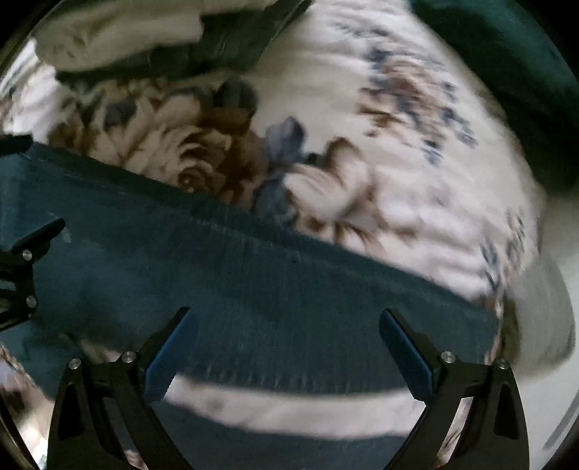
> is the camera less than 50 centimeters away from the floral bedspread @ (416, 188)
Yes.
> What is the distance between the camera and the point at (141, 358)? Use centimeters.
6.3
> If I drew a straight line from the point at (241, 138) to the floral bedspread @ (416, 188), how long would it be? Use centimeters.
19.6
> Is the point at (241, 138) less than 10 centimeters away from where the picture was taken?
No.
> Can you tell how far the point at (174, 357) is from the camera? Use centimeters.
7.9
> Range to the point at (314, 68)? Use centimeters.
19.4
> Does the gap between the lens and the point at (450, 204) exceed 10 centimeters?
Yes.
